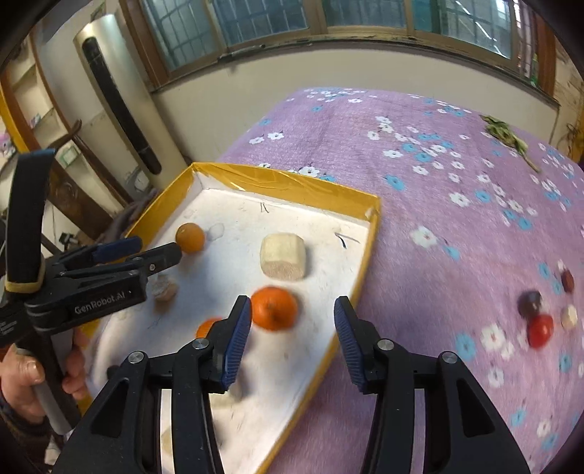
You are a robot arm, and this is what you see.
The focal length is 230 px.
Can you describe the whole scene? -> A white bin with a yellow rim sits on a purple surface patterned with white and blue flowers, and it holds several rounded orange and pale items. Black gripper fingers reach in from the bottom, and a hand holds a black device at the left. A few small red and dark items lie on the right, with windows in the background.
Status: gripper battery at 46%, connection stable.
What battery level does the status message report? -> The gripper battery is at 46%.
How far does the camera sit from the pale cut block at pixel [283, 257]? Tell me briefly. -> Roughly 6.6 inches.
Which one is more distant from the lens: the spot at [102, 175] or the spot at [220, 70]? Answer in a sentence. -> My answer is the spot at [220, 70].
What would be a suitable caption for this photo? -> Black gripper fingers beside a yellow-rimmed bin on a flowery purple surface.
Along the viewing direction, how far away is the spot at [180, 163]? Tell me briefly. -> Close to 65.3 inches.
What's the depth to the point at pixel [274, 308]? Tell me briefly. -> Depth: 5.9 inches.
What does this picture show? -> It shows a black gripper over a white bin with a yellow rim, which holds orange round items and a pale block on a purple floral surface.
